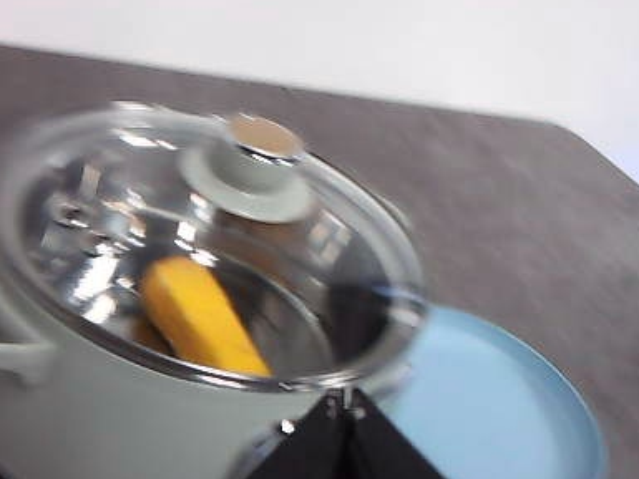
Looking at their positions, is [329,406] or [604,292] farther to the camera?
[604,292]

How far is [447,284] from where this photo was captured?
70.9cm

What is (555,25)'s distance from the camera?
1.12 m

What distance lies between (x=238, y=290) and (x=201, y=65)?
505 mm

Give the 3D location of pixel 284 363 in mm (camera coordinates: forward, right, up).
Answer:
(475, -22, -79)

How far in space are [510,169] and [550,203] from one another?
0.249 feet

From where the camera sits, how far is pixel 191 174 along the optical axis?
14.91 inches

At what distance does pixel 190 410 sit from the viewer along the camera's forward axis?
1.040 feet

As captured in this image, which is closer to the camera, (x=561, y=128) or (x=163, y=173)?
(x=163, y=173)

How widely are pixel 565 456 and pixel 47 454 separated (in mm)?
371

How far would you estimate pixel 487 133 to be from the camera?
1.09m

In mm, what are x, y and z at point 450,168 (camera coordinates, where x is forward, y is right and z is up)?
(934, 163, 89)

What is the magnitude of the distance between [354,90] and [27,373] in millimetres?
791

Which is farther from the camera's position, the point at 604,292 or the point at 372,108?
the point at 372,108

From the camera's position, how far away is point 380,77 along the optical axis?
3.443 feet

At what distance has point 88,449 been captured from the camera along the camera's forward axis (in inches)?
13.15

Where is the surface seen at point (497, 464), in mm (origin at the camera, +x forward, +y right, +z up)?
(521, 125, -159)

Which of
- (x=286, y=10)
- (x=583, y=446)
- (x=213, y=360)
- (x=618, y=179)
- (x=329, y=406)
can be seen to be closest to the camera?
(x=329, y=406)

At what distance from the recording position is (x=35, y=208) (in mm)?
374

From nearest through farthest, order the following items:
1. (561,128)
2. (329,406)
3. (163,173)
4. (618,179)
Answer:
(329,406), (163,173), (618,179), (561,128)

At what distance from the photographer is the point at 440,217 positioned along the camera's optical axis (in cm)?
81.3

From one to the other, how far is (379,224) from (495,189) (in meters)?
0.48

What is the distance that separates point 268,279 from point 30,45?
1.582 ft
